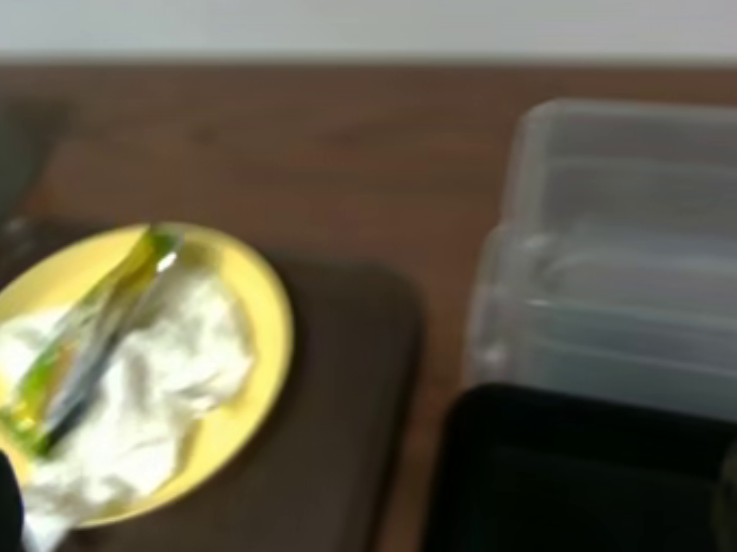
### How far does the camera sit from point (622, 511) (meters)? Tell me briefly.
Point (622, 511) has a depth from the camera of 0.317 m.

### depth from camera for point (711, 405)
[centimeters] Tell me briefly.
From where the picture was taken, point (711, 405) is about 32.5 cm away.

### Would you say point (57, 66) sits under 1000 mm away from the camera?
Yep.

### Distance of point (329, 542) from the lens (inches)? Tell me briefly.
The depth of point (329, 542) is 12.6 in.

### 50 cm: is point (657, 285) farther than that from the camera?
Nope.

